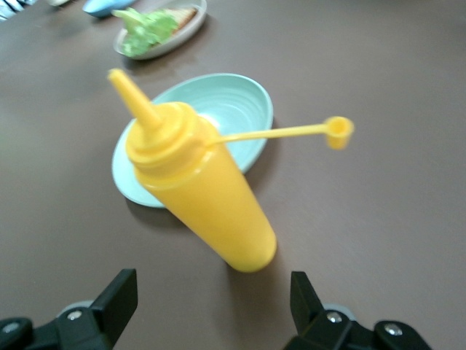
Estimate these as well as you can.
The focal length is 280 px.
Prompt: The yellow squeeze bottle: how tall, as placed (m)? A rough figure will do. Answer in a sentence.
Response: Its top is 0.17 meters up.

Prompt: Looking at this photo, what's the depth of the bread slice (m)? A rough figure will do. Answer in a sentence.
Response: The bread slice sits about 0.54 meters away.

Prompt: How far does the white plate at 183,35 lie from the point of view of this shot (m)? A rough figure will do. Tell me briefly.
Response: Around 0.49 meters.

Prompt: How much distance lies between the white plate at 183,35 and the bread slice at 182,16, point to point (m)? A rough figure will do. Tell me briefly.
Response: Best guess: 0.07 meters.

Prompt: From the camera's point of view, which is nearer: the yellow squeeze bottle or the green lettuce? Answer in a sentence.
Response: The closer one is the yellow squeeze bottle.

